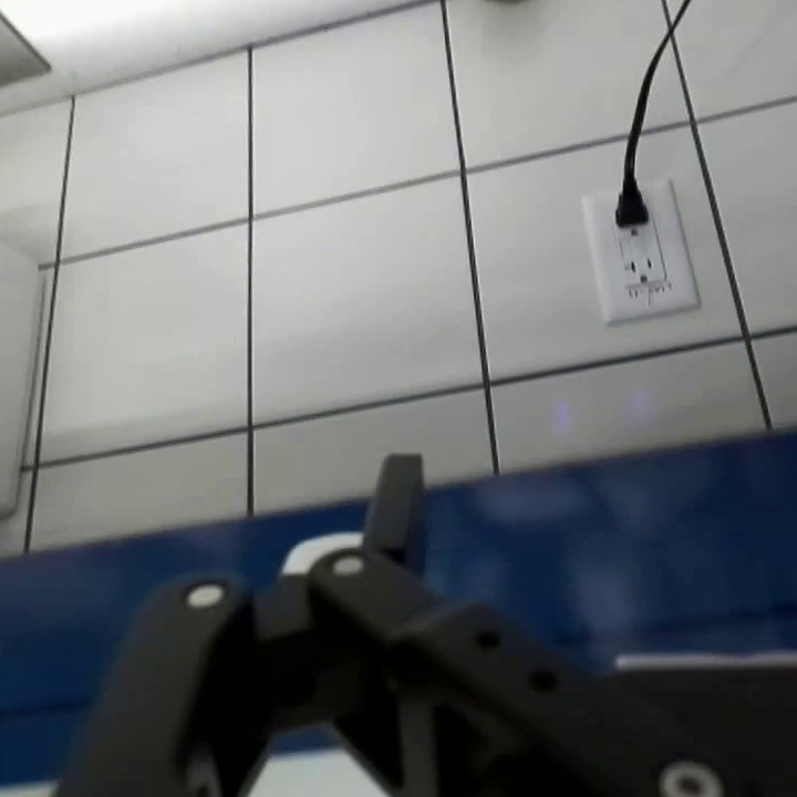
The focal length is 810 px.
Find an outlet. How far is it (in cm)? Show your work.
Location: (642, 256)
Opposite edges: (592, 262), (685, 243)
Size in pixels = sqrt((685 - 592)^2 + (262 - 243)^2) = 95 px
Physical size: about 7.5 cm
Distance from the camera = focal length * physical size / size in pixels = 810 * 7.5 / 95 = 63.9 cm
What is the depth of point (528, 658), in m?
0.087
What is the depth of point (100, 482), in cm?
68.2
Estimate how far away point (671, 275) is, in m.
0.639
